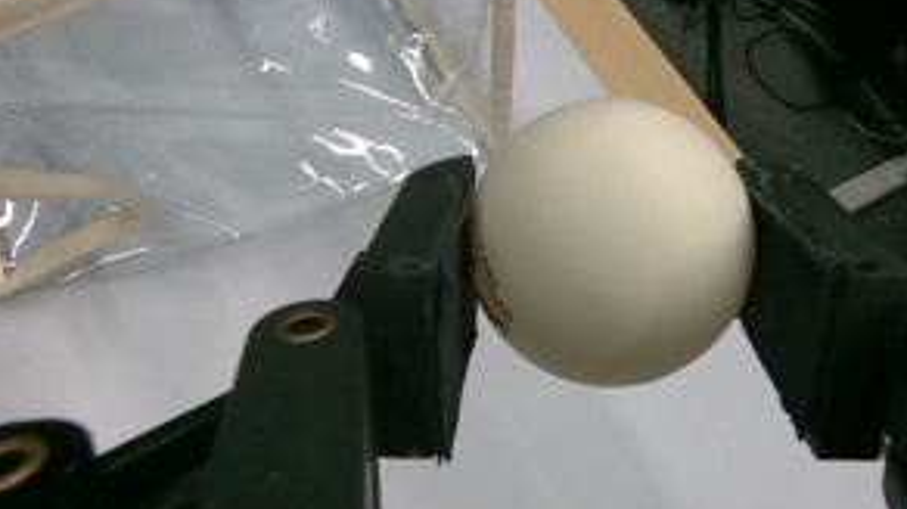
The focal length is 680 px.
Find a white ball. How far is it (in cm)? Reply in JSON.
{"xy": [610, 218], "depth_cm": 8.3}
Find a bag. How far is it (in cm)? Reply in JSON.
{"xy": [203, 32], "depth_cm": 37.2}
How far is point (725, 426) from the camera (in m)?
0.35
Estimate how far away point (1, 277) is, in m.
0.26
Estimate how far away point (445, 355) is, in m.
0.08
